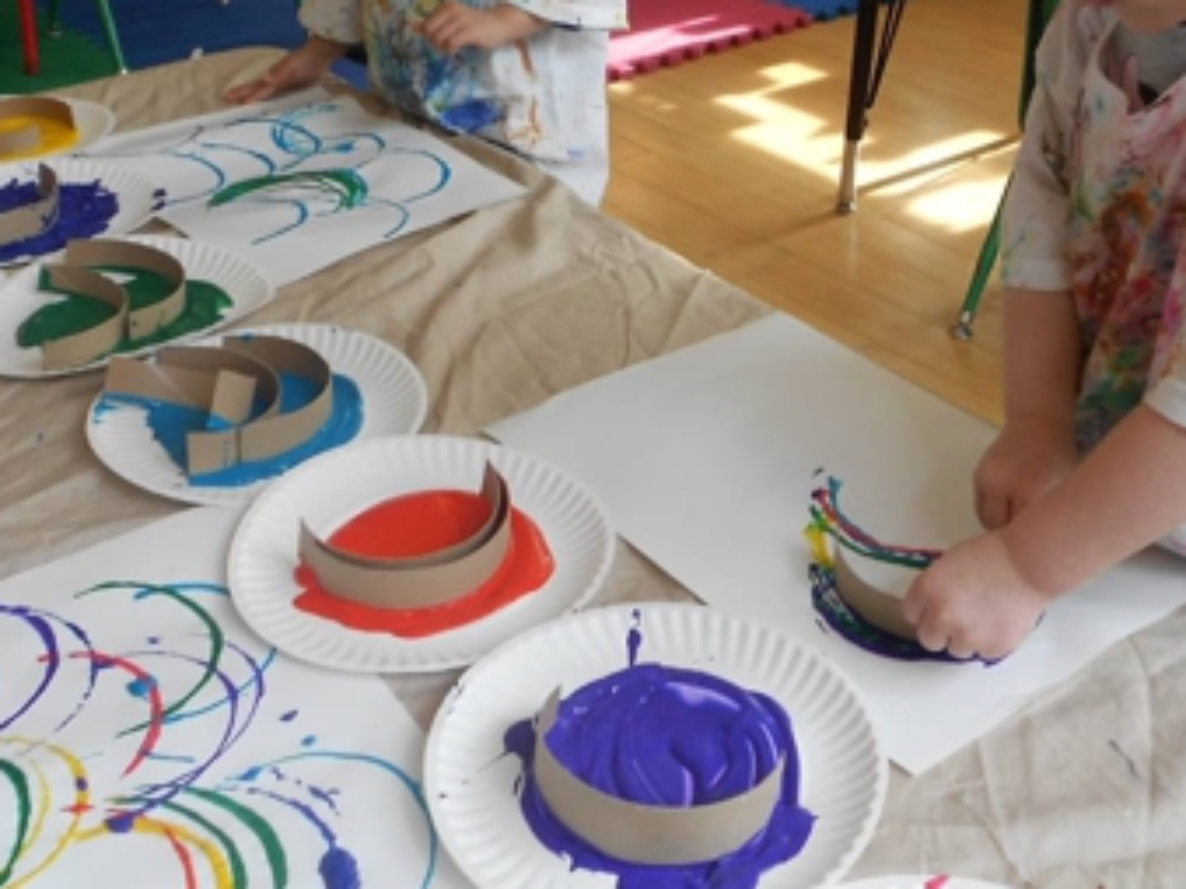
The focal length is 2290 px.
1. Under 1 metre from the camera, the surface at (421, 666)? True or false?
false
2. What distance is the paper plate at pixel (386, 481) from the camera at?
roughly 1.37 metres
3. Do you think the surface at (435, 341) or the surface at (1163, 446) is closer to the camera?
the surface at (1163, 446)
